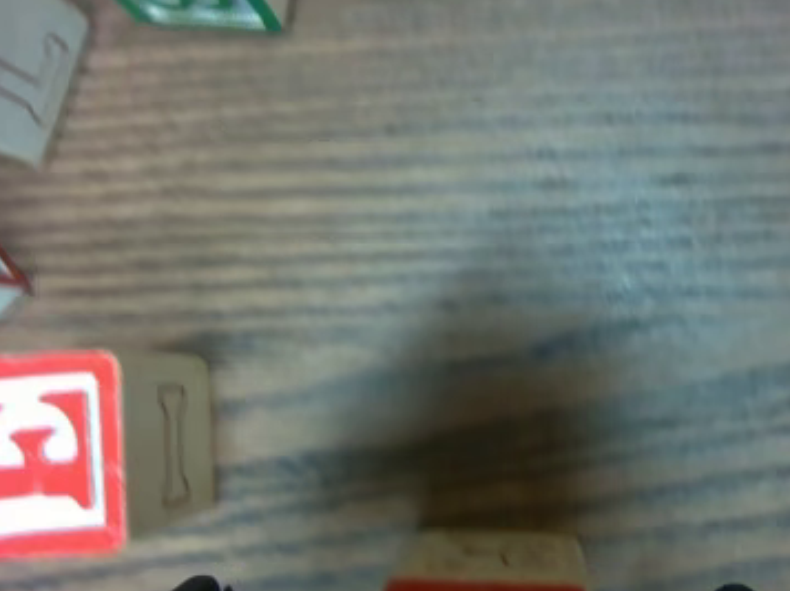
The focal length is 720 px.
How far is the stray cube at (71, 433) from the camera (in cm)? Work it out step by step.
Physical size ≈ 3.0 cm
Edge pixels: (68, 353), (76, 554)
Apparent size = √((76 − 68)² + (554 − 353)²) = 201 px
Depth = focal length × physical size ÷ apparent size = 720 × 3.0 ÷ 201 = 10.7 cm
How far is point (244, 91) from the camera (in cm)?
13.6
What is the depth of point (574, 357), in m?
0.13
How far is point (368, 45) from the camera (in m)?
0.14
